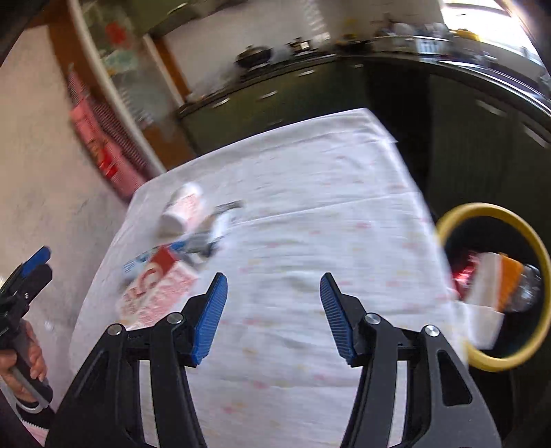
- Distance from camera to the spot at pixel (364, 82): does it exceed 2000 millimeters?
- No
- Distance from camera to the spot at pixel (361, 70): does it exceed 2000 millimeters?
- No
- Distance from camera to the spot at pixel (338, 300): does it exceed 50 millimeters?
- Yes
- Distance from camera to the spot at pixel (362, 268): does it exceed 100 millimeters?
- Yes
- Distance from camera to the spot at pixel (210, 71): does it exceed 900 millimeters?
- Yes
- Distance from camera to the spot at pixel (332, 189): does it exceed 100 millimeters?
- Yes
